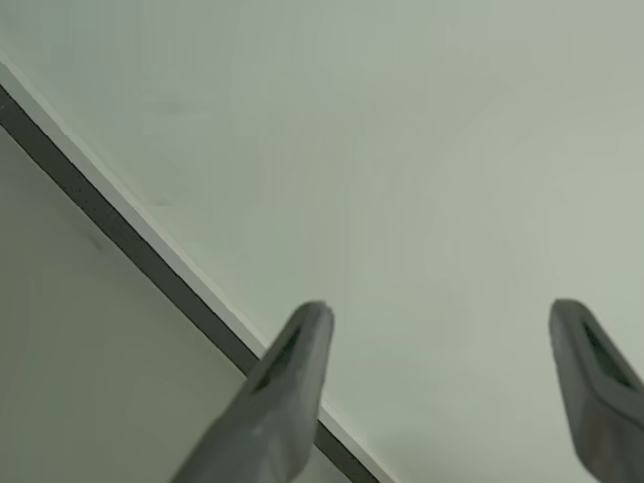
[request] From where this photo was taken, how far away is point (462, 34)? Answer in cm.
[reply] Its depth is about 55.9 centimetres.
[request] From the camera, how far is point (410, 306)? Answer in cm.
[reply] Somewhere near 73.0 centimetres.
[request] Can you tell how far point (450, 133) is from the camera? Answer in cm.
[reply] I'd say 60.9 centimetres.
[request] What's the z-distance of point (591, 338) from the camera? Answer in cm.
[reply] The camera is 8.2 centimetres from point (591, 338).
[request] Please estimate how far point (75, 214) lies from point (85, 59). Answer in cm.
[reply] Just about 19.5 centimetres.
